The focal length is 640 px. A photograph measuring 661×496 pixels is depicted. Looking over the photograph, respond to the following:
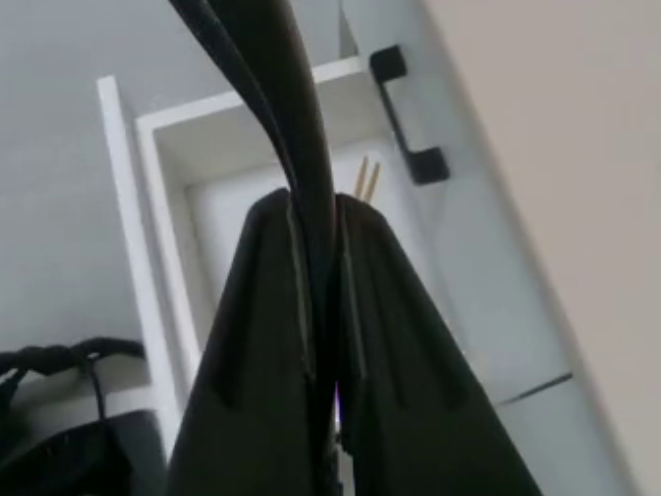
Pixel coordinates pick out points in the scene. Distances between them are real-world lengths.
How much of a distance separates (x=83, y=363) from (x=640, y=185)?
75.3 centimetres

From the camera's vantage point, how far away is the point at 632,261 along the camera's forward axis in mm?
284

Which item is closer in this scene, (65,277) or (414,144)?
(414,144)

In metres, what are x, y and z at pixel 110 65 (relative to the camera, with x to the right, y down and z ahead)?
(-0.445, -0.369, 1.253)

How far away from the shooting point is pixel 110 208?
1157mm

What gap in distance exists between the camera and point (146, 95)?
1.226 meters

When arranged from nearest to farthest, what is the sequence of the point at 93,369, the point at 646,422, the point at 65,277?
the point at 646,422 < the point at 93,369 < the point at 65,277

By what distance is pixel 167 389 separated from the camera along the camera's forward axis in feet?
1.657

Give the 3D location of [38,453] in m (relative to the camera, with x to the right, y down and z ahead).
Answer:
(-0.386, 0.272, 0.819)

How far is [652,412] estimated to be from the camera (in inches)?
10.39

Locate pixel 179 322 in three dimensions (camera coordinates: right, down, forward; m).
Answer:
(-0.133, 0.065, 0.554)

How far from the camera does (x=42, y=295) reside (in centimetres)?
111.6

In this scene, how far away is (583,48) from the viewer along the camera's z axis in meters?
0.320

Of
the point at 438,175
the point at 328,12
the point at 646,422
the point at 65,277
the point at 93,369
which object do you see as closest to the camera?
the point at 646,422

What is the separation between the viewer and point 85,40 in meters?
1.277

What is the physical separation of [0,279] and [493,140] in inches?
42.44

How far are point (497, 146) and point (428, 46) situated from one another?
6.7 centimetres

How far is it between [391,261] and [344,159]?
0.653 meters

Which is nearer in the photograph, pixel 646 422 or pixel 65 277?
pixel 646 422

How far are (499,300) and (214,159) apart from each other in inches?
15.53

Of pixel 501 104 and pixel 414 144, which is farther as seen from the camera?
pixel 414 144

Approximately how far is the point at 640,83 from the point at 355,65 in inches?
13.37

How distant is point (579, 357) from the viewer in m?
0.270
